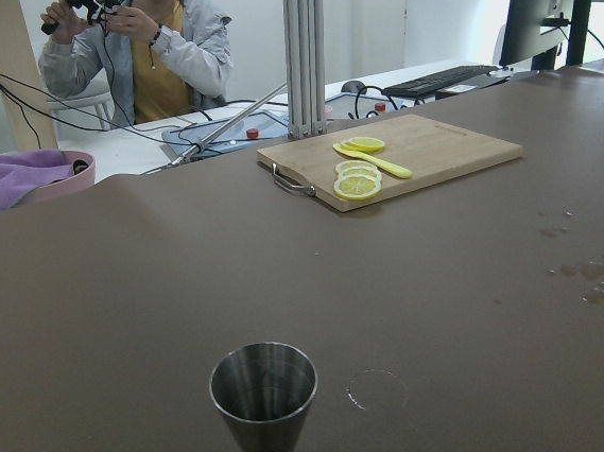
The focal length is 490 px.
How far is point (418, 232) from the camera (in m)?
0.553
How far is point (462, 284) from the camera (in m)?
0.459
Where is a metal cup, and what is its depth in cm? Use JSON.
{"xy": [262, 385], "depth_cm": 23.3}
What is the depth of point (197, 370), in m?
0.382
